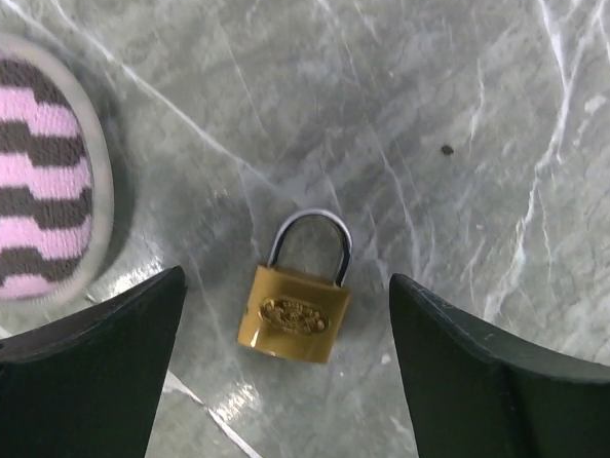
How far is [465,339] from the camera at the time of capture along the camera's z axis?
8.6cm

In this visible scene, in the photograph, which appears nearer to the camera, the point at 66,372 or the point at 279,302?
the point at 66,372

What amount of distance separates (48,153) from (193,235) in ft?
0.178

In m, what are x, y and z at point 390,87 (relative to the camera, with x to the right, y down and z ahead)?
(0.032, -0.053, 0.151)

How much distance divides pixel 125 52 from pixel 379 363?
0.154 meters

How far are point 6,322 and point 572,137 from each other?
23.4cm

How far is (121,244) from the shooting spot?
0.151m

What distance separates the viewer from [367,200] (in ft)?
0.516

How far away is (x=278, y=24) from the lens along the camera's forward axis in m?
0.144

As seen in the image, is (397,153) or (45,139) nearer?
(45,139)

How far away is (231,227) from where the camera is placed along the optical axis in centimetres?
15.4

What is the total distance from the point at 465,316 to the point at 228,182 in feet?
0.310

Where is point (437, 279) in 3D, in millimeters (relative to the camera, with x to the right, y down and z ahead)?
(55, 21, 165)

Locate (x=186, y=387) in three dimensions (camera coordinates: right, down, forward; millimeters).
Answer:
(-48, 65, 162)

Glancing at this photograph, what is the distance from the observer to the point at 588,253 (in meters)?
0.169

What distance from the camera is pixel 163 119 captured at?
146 millimetres

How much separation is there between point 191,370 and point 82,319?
3.00 inches

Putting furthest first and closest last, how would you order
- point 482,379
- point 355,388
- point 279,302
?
point 355,388, point 279,302, point 482,379

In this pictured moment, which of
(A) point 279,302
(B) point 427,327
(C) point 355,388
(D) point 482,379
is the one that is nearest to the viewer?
(D) point 482,379

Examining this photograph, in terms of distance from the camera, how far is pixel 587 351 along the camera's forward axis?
17.7 centimetres

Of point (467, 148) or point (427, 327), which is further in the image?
point (467, 148)

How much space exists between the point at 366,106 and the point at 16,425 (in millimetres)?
137

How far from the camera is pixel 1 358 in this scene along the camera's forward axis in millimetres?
68
